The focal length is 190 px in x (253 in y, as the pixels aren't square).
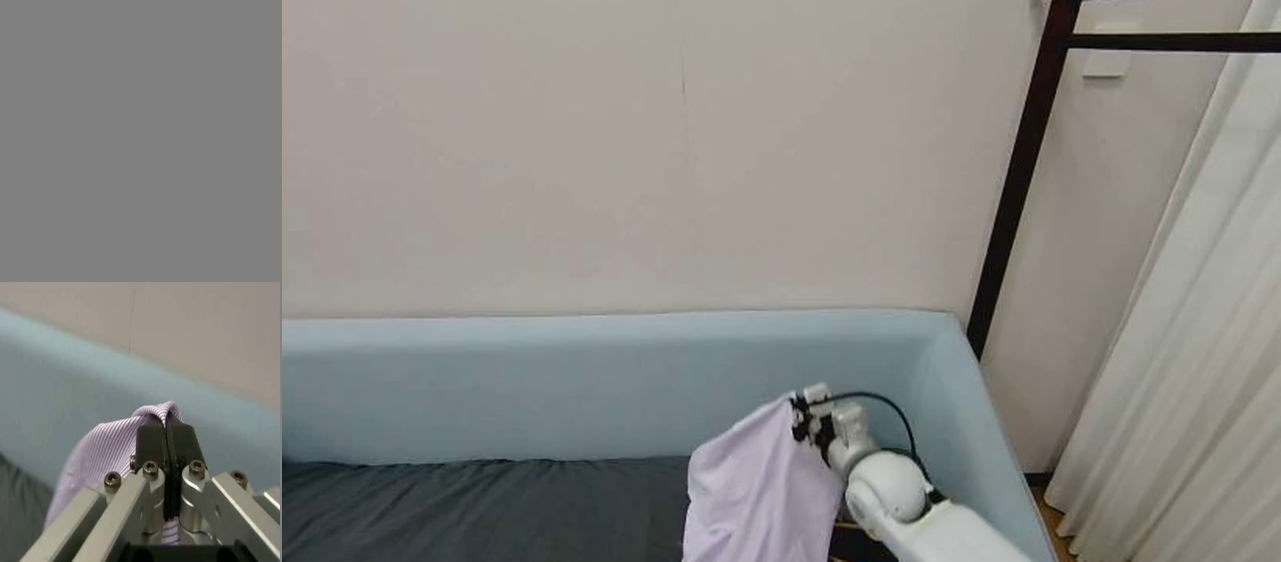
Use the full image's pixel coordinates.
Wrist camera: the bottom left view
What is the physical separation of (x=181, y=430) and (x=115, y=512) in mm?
64

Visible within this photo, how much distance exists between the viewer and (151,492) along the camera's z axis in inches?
3.50

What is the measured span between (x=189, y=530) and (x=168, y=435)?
4.2 centimetres

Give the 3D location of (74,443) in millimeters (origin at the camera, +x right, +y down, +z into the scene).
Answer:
(-183, 45, 531)

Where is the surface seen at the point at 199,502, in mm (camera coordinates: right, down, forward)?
(28, 29, 89)

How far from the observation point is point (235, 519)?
67mm

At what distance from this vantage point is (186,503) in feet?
0.31

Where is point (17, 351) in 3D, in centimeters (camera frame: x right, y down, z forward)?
(-34.2, -14.7, 52.9)

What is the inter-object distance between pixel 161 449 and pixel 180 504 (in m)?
0.03

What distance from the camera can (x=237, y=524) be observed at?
0.07 metres

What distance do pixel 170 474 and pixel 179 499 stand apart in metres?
0.01

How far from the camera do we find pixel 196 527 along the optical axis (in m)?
0.10

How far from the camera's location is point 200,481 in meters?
0.09

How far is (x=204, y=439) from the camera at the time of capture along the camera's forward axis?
398 millimetres

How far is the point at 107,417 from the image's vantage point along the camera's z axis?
463 millimetres

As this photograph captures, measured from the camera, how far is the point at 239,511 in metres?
0.07

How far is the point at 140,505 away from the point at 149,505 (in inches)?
0.41
